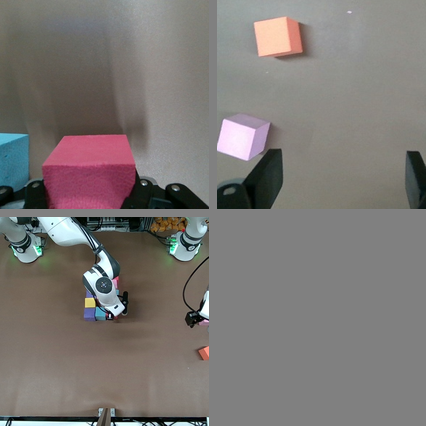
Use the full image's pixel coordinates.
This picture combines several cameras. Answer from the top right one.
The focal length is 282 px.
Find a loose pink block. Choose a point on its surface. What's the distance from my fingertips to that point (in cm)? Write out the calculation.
Where the fingertips would meet: at (344, 171), depth ~ 16.4 cm
Loose pink block: at (241, 136), depth ~ 49.5 cm
Forward = object depth - fingertip depth = 49.5 - 16.4 = 33.1 cm
Right of the fingertips ~ -20.1 cm
Down from the fingertips ~ 6.5 cm
Distance = sqrt(forward**2 + right**2 + down**2) = sqrt(33.1**2 + (-20.1)**2 + 6.5**2) = 39.3 cm
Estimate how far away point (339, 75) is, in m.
0.534
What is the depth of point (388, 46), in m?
0.524
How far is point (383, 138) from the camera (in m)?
0.528
